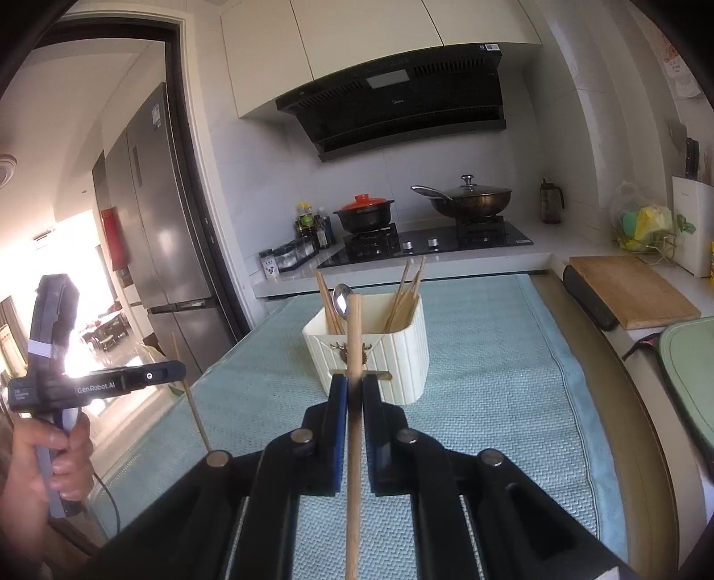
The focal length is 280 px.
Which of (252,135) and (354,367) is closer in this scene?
(354,367)

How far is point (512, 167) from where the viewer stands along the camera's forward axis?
0.980m

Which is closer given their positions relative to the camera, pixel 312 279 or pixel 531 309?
pixel 531 309

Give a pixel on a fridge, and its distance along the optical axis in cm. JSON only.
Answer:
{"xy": [170, 250], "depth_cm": 104.1}

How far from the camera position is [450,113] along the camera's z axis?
880mm

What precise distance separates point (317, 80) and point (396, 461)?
3.774ft

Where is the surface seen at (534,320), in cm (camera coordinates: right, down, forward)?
(37.2, 2.2, 47.1)

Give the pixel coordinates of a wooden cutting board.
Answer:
(629,290)

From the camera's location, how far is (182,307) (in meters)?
1.184

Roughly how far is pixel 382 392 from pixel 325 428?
315 mm

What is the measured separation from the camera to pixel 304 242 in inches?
47.42

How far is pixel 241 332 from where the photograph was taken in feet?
3.464

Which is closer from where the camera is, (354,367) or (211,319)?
(354,367)

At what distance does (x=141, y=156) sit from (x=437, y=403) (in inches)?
59.83

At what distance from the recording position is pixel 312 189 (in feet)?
4.444

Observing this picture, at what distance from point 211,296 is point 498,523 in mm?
1195

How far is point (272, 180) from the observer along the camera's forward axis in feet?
3.799

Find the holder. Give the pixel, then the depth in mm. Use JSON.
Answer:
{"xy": [393, 353], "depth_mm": 344}

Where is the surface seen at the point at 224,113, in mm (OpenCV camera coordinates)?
(-534, -812, 833)

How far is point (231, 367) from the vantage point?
603 millimetres
